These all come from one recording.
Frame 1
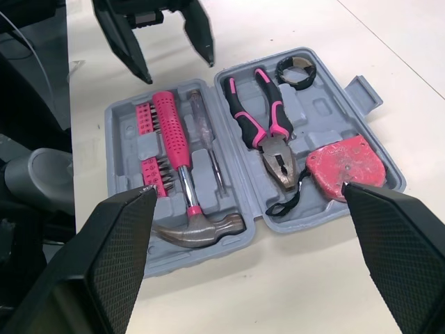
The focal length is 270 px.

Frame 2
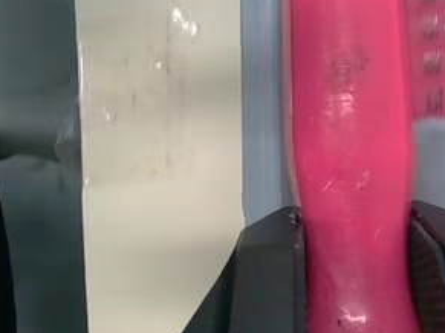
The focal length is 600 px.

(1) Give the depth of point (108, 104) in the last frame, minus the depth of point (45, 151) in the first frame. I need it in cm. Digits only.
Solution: -21.7
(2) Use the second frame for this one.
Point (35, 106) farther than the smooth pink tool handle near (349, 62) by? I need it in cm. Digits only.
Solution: 16.4
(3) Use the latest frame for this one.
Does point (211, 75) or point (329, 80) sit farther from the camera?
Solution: point (211, 75)
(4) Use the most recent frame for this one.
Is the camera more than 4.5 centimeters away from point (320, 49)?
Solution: yes
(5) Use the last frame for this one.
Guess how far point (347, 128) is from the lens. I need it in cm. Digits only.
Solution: 9.1
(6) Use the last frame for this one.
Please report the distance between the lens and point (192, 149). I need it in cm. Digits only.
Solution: 15.1
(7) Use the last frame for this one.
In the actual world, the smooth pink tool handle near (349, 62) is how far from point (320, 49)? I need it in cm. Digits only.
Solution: 0.5
